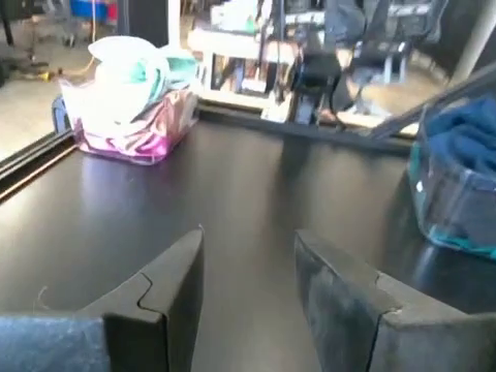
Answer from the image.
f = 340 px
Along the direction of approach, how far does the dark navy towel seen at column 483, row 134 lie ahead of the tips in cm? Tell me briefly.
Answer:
30.4 centimetres more.
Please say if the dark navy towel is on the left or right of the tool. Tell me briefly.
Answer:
From what I can see, right.
